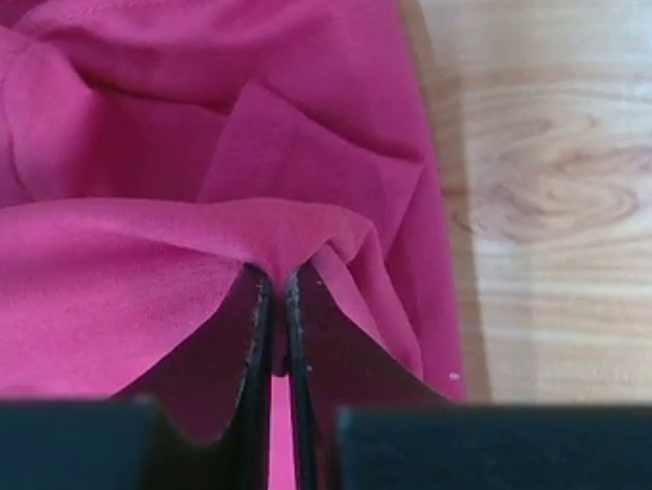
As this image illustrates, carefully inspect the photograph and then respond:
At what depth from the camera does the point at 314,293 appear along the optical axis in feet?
0.398

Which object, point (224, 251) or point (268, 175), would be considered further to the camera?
point (268, 175)

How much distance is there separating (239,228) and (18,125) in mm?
94

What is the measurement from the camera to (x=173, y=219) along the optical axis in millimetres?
149

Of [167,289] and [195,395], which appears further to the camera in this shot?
[167,289]

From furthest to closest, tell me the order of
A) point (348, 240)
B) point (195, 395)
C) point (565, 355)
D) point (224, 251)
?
1. point (565, 355)
2. point (348, 240)
3. point (224, 251)
4. point (195, 395)

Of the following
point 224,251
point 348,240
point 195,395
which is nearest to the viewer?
point 195,395

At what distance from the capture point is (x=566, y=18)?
175mm

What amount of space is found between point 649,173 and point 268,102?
9.7 centimetres

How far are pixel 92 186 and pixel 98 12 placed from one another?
50 millimetres

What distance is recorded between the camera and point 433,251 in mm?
202

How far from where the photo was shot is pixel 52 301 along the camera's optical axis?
0.163 m

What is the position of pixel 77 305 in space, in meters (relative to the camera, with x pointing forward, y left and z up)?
(0.162, 0.055, -0.013)

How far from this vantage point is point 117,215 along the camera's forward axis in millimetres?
153

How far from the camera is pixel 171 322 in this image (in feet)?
0.529

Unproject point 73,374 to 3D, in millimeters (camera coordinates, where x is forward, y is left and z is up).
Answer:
(170, 58, -29)

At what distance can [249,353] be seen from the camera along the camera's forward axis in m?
0.095

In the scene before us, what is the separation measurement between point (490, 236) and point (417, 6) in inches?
2.55

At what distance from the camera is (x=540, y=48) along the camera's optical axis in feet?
0.589

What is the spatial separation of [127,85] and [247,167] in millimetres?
44

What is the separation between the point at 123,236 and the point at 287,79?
2.48 inches

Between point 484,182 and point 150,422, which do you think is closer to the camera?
point 150,422

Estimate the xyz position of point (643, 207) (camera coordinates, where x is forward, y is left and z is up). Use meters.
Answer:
(0.189, -0.080, 0.010)
